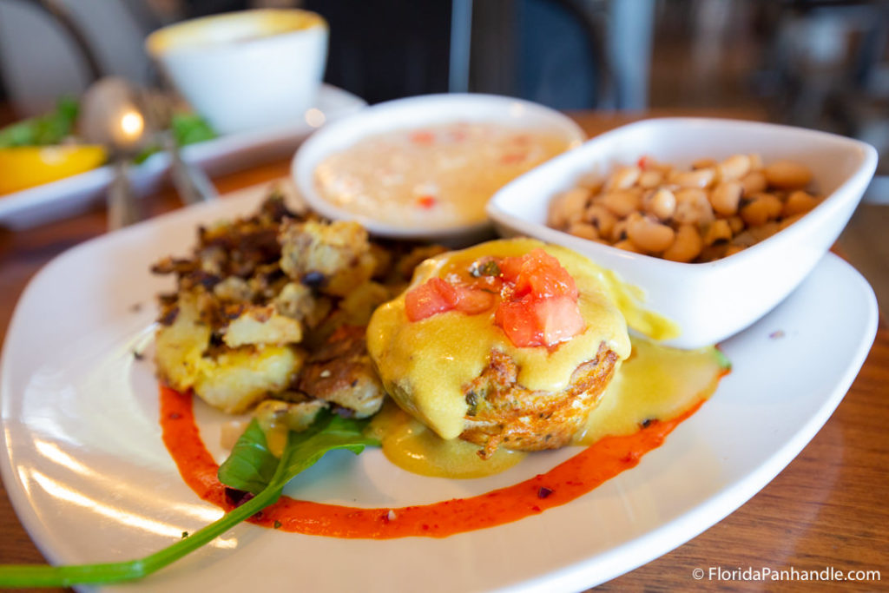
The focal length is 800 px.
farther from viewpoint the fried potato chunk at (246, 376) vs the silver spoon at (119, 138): the silver spoon
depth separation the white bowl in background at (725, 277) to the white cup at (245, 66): 18.5 centimeters
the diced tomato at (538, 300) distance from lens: 22.3 centimeters
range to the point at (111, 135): 41.1 centimeters
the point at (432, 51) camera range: 55.9 centimeters
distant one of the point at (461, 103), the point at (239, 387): the point at (461, 103)
